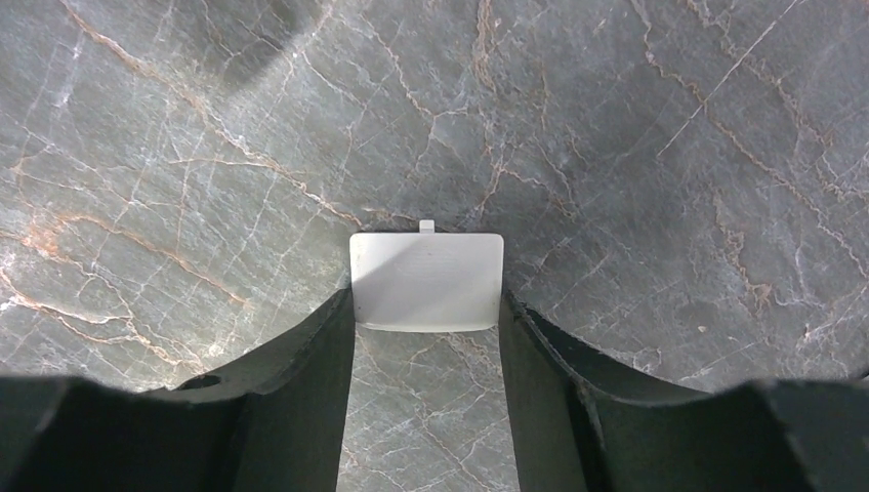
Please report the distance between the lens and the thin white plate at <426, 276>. Around 14.4cm.
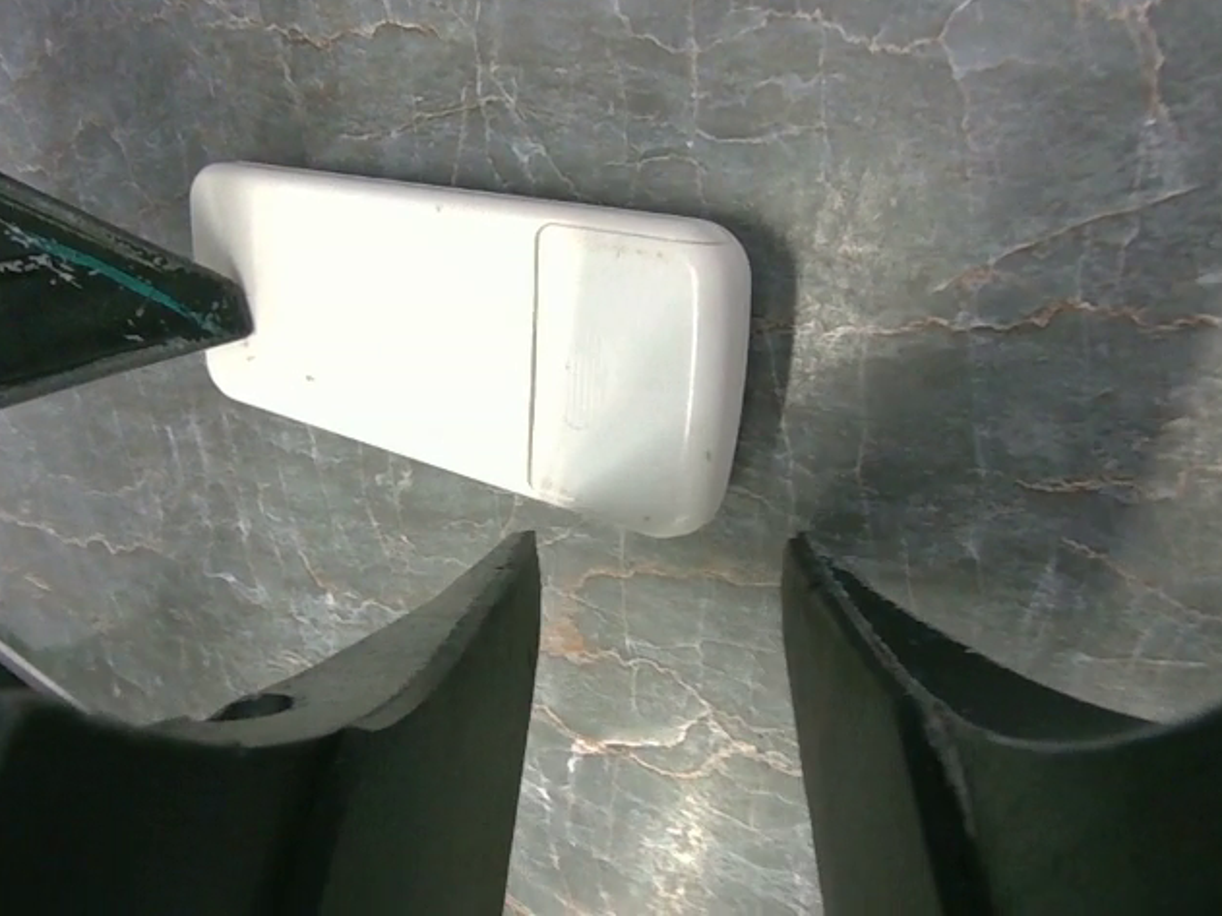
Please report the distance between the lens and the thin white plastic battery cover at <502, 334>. Around 15.0cm.
